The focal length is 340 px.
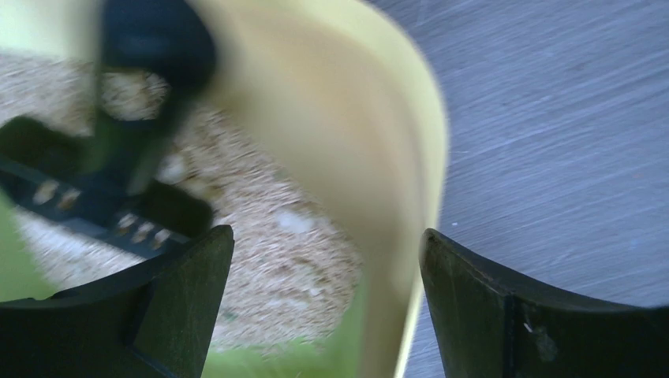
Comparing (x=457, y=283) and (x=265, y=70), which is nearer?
(x=457, y=283)

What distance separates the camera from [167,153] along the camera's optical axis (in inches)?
8.19

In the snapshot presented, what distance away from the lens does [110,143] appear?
18.9cm

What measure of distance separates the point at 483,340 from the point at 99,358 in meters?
0.088

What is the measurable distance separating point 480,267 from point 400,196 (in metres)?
0.128

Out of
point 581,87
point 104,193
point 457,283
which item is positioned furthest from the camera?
point 581,87

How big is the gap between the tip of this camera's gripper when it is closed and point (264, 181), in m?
0.088

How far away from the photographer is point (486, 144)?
0.225 m

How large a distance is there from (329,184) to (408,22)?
109mm

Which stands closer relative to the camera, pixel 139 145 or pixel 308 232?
pixel 139 145

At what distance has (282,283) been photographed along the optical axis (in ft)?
0.793

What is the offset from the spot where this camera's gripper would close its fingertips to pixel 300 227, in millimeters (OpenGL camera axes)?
(-17, -5, -82)

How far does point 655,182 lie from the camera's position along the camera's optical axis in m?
0.229

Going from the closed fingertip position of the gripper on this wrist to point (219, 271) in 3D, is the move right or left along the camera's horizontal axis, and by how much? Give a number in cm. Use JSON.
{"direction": "left", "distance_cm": 4.0}

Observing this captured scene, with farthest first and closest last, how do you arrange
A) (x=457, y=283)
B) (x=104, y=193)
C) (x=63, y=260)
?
1. (x=63, y=260)
2. (x=104, y=193)
3. (x=457, y=283)

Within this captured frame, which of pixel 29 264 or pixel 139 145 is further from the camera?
pixel 29 264

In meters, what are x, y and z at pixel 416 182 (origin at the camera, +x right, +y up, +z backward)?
(0.056, 0.007, -0.220)

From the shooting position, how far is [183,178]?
0.216 m

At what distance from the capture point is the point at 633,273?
0.254 meters

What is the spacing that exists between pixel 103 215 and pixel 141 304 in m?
0.138

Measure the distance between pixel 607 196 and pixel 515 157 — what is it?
73 mm

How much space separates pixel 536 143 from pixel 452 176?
0.057 meters

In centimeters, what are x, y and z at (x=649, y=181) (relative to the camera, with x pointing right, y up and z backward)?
(21.7, 0.8, -22.9)

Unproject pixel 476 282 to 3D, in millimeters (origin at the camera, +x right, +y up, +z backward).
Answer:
(39, -24, -91)

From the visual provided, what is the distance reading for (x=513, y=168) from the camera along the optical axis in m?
0.230

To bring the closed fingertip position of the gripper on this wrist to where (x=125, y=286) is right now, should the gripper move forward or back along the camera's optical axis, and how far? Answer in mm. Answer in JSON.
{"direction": "back", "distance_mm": 68}

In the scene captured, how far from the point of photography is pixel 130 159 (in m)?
0.189
